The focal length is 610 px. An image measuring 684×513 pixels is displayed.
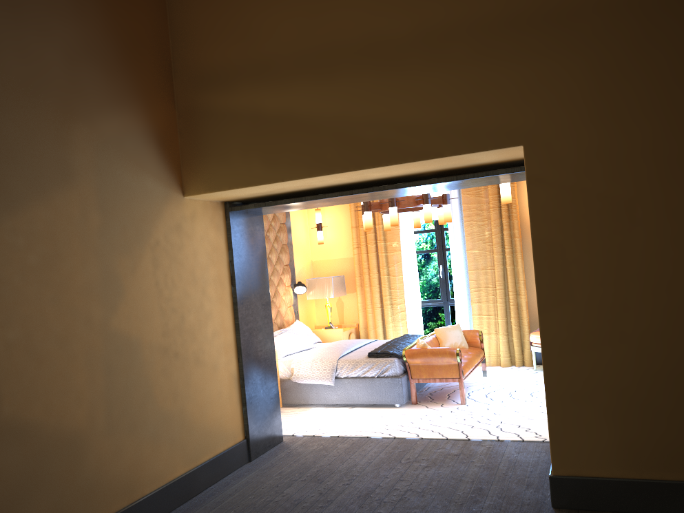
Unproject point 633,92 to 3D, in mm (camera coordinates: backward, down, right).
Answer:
(-3485, -929, 1652)

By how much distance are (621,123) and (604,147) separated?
16cm

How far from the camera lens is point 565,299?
3.64 meters

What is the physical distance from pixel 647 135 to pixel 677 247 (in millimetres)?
652

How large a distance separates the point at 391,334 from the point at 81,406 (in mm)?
5766

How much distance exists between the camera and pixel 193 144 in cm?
459

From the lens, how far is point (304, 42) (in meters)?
4.24

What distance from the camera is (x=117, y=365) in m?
3.83

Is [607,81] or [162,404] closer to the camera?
[607,81]

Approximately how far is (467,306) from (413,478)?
4.39 m

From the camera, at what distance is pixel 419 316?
28.9 feet

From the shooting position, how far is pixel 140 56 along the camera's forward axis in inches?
170

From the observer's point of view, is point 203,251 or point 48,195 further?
point 203,251

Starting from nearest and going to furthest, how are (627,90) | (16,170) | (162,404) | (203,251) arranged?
(16,170) < (627,90) < (162,404) < (203,251)

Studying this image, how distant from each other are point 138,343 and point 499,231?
18.2 ft

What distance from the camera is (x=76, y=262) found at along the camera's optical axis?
142 inches

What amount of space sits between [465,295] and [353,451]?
153 inches

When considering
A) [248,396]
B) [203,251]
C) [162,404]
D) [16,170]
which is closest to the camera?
[16,170]

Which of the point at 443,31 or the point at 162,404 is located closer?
the point at 443,31

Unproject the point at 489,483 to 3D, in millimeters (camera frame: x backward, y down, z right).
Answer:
(-4165, 1554, 1011)

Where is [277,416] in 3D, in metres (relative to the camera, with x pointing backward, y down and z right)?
(-5.58, 1.47, -0.59)

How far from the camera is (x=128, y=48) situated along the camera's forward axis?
13.8ft

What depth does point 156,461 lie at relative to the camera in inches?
161
